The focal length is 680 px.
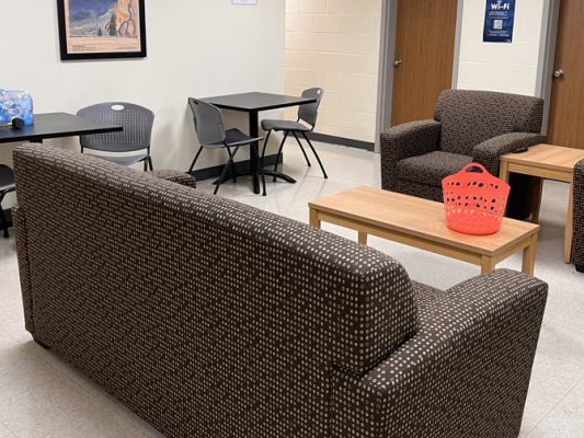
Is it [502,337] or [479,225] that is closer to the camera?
[502,337]

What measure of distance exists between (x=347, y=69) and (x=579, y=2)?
2.49 metres

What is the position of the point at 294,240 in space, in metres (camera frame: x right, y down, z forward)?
(0.01, 0.05, 1.56)

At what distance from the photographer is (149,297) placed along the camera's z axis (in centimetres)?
205

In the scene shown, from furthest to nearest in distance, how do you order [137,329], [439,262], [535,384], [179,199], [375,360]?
[439,262], [535,384], [137,329], [179,199], [375,360]

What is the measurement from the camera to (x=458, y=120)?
491cm

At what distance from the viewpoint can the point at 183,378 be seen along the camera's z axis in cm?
204

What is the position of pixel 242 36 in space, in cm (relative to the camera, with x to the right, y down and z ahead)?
(-42, -154, 575)

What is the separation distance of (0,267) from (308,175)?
2.95 meters

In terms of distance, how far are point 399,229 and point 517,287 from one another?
3.84 ft

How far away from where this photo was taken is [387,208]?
11.0ft

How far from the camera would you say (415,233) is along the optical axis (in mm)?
3020

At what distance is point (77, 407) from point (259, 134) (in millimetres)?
3965

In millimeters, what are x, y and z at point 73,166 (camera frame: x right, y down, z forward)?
(-704, -168, 2214)

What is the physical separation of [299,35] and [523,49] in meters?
2.74

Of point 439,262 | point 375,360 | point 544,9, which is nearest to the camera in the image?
point 375,360

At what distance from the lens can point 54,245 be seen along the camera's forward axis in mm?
2454

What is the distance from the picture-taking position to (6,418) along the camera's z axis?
7.84 feet

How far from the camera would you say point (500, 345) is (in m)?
1.86

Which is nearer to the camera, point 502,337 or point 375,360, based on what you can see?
point 375,360

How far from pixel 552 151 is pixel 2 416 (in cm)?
355

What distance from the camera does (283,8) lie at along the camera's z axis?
600cm

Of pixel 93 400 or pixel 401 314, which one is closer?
pixel 401 314
